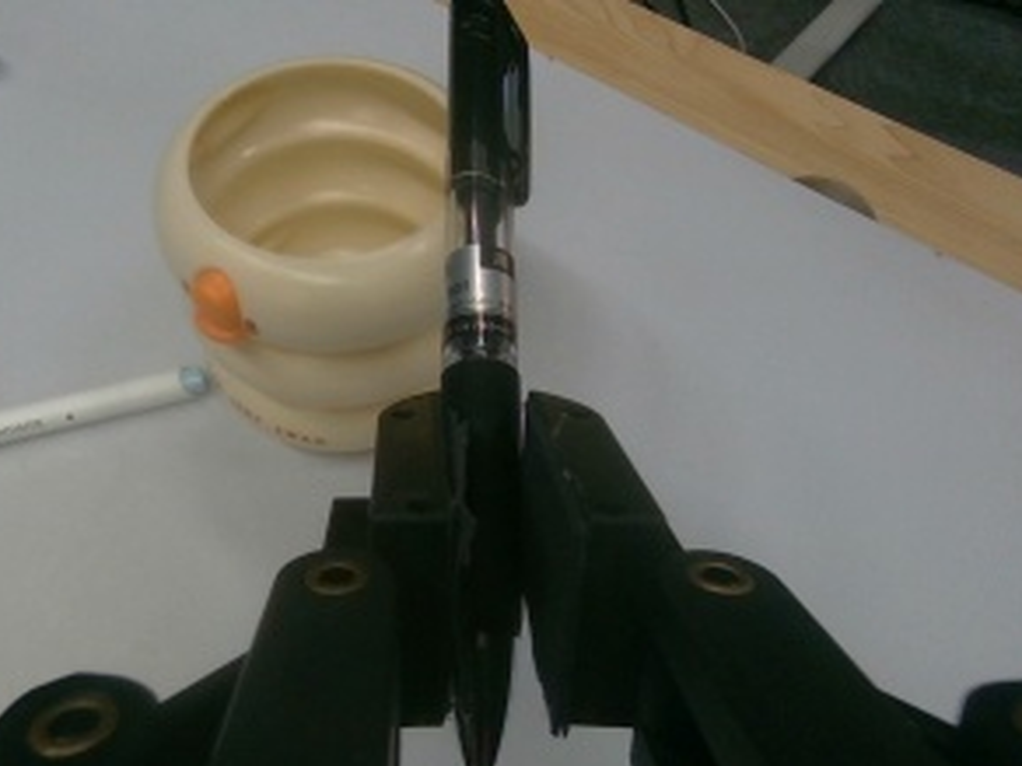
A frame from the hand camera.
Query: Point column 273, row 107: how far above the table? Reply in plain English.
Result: Point column 273, row 107 is 8.6 centimetres above the table.
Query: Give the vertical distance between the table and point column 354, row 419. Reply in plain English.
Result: Point column 354, row 419 is 3.1 centimetres above the table.
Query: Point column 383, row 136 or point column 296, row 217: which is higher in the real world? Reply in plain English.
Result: The one that's higher is point column 383, row 136.
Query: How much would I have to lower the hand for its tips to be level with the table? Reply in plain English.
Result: The fingertips are 15.0 centimetres off the table.
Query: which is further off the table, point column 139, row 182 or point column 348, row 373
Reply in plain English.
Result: The one that's higher is point column 348, row 373.
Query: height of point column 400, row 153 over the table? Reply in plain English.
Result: Relative to the table, the height of point column 400, row 153 is 6.7 centimetres.
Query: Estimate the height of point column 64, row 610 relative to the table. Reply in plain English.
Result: Point column 64, row 610 is 0.0 centimetres above the table.
